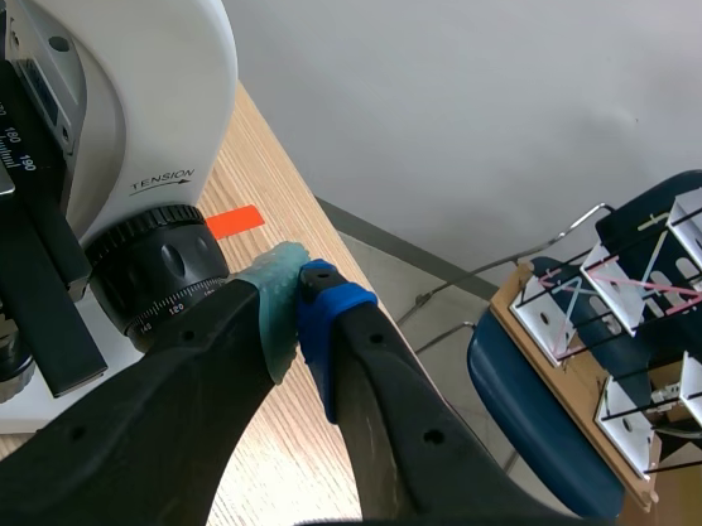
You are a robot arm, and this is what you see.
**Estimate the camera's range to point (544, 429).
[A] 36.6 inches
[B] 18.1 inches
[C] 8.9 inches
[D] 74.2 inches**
[A] 36.6 inches

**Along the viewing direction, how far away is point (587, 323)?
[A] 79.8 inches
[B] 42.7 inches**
[B] 42.7 inches

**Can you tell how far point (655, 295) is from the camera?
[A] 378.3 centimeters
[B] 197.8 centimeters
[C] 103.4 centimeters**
[C] 103.4 centimeters

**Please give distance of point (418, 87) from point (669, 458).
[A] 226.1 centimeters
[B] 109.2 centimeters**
[B] 109.2 centimeters

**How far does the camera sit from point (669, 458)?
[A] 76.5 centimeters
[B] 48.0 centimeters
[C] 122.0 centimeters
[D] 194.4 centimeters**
[C] 122.0 centimeters

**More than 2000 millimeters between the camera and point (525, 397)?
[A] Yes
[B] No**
[B] No

